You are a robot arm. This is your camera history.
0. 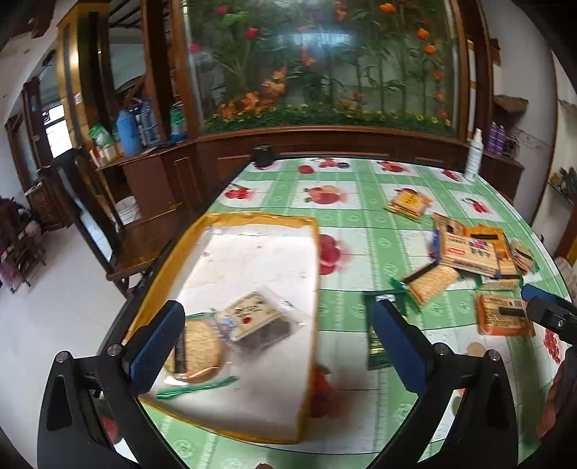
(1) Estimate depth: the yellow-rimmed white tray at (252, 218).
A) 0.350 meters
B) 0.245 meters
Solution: A)
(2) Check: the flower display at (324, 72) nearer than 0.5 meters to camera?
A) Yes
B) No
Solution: B)
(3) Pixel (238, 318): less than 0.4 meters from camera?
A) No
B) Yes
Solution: B)
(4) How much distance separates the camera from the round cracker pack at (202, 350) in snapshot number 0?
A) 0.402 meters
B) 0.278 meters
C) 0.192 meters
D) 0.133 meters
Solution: C)
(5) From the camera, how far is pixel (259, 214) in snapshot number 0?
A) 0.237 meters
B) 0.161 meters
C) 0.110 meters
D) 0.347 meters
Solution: D)
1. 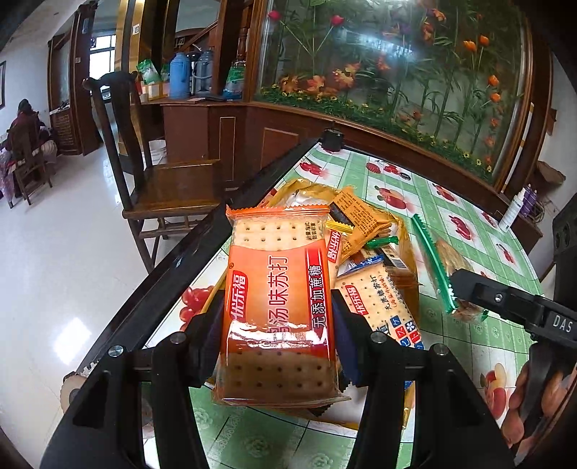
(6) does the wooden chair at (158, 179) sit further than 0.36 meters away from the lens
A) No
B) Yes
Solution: B)
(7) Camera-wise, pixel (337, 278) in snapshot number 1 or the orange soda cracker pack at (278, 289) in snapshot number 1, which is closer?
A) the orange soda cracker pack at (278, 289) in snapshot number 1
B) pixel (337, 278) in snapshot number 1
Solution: A)
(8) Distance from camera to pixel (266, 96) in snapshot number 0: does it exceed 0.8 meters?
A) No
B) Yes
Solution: B)
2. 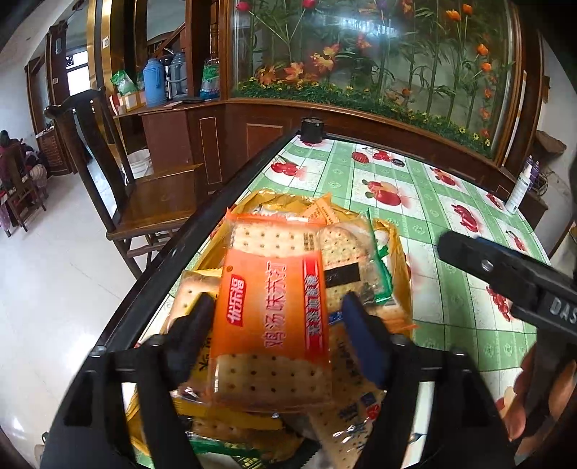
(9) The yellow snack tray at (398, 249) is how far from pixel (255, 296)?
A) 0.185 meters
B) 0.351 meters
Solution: A)
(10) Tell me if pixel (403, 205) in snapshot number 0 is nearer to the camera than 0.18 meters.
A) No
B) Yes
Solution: A)
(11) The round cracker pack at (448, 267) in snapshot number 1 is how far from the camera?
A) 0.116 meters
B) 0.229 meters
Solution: A)
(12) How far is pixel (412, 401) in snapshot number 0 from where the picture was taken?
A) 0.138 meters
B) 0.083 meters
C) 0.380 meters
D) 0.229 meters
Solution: A)
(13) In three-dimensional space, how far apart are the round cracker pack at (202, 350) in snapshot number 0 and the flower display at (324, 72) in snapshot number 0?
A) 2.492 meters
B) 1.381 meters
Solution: B)
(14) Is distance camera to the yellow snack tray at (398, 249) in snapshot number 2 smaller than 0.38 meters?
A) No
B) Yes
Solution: B)
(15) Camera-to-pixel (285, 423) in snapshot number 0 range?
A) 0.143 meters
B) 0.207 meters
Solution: A)
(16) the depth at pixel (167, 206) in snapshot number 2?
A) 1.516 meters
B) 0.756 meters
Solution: B)
